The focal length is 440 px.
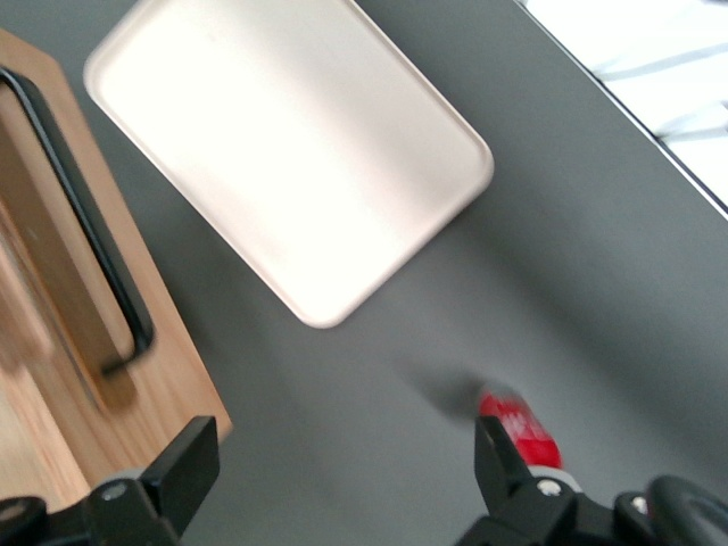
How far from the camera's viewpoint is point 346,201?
1.559 feet

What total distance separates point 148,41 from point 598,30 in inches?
18.81

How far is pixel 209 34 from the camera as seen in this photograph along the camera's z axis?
18.38 inches

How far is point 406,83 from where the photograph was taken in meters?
0.462

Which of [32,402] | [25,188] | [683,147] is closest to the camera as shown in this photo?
[32,402]

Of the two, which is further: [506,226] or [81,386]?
[506,226]

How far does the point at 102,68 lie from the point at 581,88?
51.5 cm

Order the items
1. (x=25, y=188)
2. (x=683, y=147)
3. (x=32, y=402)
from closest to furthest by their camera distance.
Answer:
(x=32, y=402) → (x=25, y=188) → (x=683, y=147)

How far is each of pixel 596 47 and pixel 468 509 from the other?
1.711ft

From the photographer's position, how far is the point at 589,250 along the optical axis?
468 millimetres

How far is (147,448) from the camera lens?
242mm

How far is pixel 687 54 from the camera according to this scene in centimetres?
44.8

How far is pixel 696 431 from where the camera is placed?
47.8 cm

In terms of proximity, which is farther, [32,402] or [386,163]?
[386,163]

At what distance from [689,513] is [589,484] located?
481 millimetres

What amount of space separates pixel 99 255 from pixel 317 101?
304mm

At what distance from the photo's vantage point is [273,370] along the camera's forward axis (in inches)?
19.46

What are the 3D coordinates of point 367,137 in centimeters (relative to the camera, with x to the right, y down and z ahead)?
(-0.1, -14.6, 46.9)

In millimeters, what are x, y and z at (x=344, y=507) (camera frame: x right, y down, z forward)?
(-29, 270, 502)

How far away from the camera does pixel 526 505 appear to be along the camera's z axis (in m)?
0.088

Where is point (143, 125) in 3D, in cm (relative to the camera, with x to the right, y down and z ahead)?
(-24.7, -16.3, 47.7)

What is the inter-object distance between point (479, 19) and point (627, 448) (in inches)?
19.39

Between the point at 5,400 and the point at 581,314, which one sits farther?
the point at 581,314
